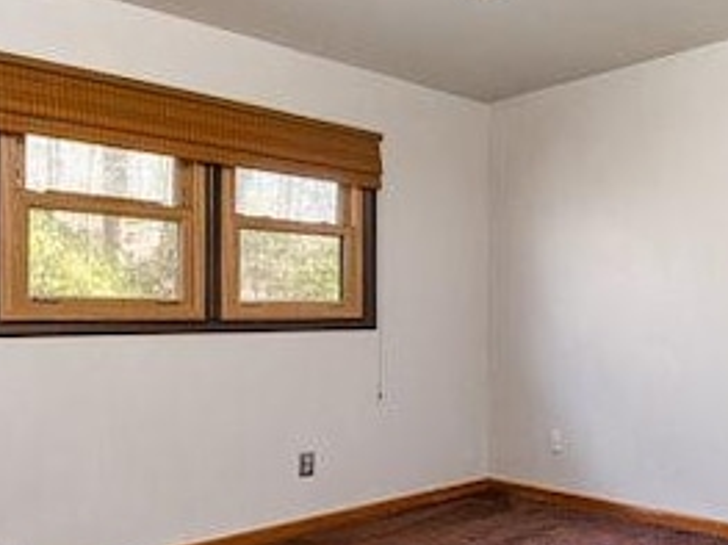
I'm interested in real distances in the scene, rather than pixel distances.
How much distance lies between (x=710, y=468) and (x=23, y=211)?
127 inches

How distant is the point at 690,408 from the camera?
3907mm

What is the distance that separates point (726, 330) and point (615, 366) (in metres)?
0.72

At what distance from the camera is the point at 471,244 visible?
5125 millimetres

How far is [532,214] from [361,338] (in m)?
1.27

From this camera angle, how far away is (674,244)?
13.3ft

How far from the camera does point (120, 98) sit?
3.88 m

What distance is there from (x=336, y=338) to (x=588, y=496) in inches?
64.7

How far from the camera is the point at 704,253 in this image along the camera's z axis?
153 inches

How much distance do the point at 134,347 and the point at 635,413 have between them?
2.45 meters

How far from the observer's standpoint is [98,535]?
377cm

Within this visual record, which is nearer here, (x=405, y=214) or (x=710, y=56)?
(x=710, y=56)

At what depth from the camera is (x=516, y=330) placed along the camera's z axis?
4.96m

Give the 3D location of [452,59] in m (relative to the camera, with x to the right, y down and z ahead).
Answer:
(0.49, -1.12, 4.38)

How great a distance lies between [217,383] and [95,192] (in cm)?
99

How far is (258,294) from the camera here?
437 centimetres

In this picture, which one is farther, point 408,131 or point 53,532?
point 408,131

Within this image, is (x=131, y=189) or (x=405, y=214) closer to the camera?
(x=131, y=189)

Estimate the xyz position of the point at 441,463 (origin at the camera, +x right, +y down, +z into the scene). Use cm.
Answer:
(48, 114, 488)

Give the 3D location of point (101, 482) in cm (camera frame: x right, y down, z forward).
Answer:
(-106, 90, 380)

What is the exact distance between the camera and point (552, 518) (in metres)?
4.28
